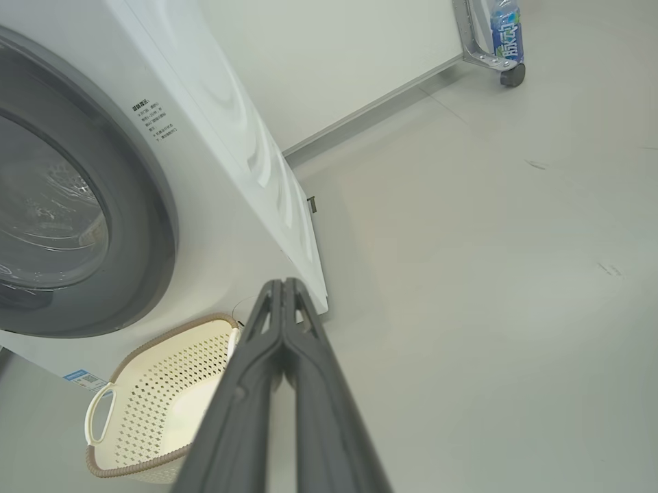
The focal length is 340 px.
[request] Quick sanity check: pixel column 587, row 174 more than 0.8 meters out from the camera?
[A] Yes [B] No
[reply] B
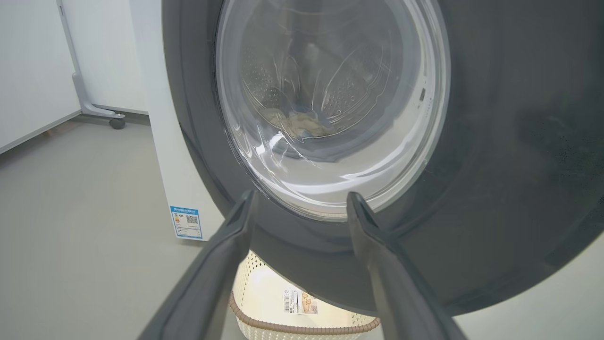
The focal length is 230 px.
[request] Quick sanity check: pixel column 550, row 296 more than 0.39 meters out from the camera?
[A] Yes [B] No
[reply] A
